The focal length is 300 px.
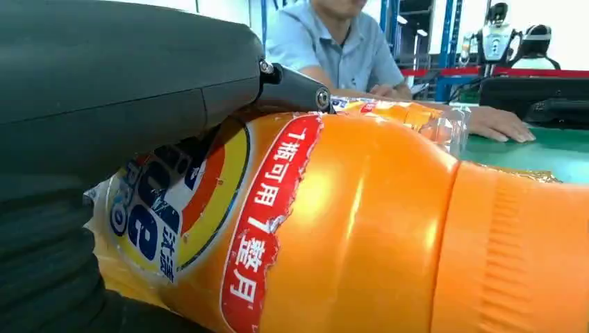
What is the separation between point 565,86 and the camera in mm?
665
